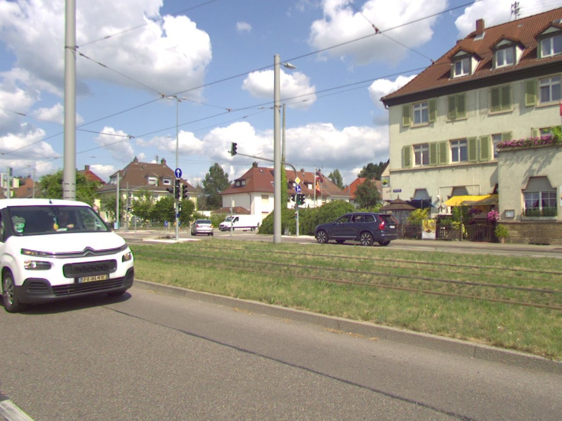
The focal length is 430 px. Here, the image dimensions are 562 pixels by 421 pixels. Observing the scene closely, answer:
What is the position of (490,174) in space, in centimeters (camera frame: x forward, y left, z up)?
(2735, -1365, 229)

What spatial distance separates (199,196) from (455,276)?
63.9 meters

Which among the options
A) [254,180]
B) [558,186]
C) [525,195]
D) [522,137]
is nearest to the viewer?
[558,186]

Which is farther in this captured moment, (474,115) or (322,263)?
(474,115)

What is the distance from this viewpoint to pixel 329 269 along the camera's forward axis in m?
10.8

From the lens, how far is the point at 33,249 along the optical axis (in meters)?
6.96

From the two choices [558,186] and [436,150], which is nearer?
[558,186]

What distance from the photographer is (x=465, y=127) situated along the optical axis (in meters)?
28.5

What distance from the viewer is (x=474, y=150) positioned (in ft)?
91.8

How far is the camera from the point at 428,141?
99.4ft

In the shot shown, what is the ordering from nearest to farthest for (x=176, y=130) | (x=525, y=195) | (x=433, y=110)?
1. (x=525, y=195)
2. (x=433, y=110)
3. (x=176, y=130)

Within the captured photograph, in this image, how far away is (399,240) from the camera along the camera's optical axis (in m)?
21.9

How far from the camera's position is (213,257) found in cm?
1417

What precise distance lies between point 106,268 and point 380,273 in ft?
18.7

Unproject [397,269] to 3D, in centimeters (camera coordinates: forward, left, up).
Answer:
(1045, -287, -140)

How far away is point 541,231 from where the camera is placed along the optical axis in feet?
69.9

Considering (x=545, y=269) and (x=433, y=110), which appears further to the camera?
(x=433, y=110)

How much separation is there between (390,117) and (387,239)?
14.3m

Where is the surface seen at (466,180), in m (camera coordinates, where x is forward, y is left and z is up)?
(28.47, -12.54, 1.95)

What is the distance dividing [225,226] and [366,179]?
22.4 m

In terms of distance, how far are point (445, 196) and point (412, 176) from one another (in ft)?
9.63

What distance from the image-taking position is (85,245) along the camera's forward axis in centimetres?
750

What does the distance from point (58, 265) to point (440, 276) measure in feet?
24.1
